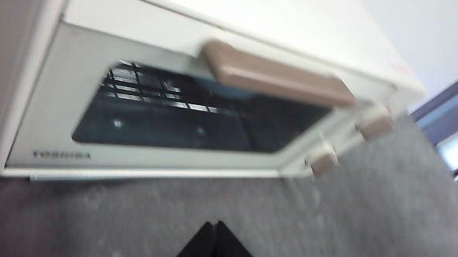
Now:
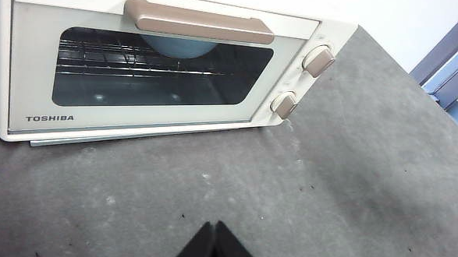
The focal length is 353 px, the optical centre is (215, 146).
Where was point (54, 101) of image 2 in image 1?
[73, 137]
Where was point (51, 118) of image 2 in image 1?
[63, 155]
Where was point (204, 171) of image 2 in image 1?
hidden
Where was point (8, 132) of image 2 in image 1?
[6, 166]
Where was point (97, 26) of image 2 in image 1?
[157, 63]
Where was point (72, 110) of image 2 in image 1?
[89, 148]
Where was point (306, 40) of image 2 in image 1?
[370, 101]
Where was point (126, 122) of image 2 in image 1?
[149, 163]
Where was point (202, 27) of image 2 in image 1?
[287, 86]
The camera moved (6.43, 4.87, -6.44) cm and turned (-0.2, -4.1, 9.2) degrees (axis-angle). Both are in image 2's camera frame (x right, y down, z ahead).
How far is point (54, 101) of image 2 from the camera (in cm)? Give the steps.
In image 1: (73, 137)
Lens distortion: small
With the camera's turn undone = (73, 137) rotated by (0.2, 4.1, -9.2) degrees = (102, 156)
Disparity in y = 156 − 101 = 55 px
Pixels from centre = 156 − 146 = 10 px
Depth = (focal length × move down − pixels from centre × move ahead) ÷ disparity = (353 × 4.87 − 10 × (-6.44)) ÷ 55 = (1719.11 − (-64.4)) ÷ 55 = 1783.51 ÷ 55 = 32.4 cm
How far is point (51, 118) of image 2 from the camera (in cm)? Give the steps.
In image 1: (63, 155)
Lens distortion: small
With the camera's turn undone = (63, 155) rotated by (0.2, 4.1, -9.2) degrees = (95, 175)
Disparity in y = 175 − 118 = 57 px
Pixels from centre = 175 − 146 = 29 px
Depth = (focal length × move down − pixels from centre × move ahead) ÷ disparity = (353 × 4.87 − 29 × (-6.44)) ÷ 57 = (1719.11 − (-186.76)) ÷ 57 = 1905.87 ÷ 57 = 33.4 cm
